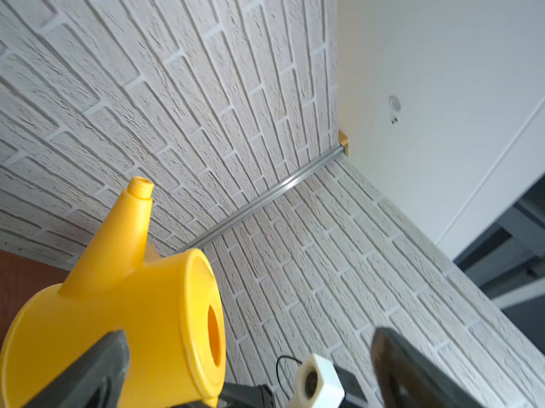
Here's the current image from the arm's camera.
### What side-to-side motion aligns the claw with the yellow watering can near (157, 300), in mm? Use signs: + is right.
-54

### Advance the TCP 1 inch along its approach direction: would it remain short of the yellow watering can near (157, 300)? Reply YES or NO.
YES.

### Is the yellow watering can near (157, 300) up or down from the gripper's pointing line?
down

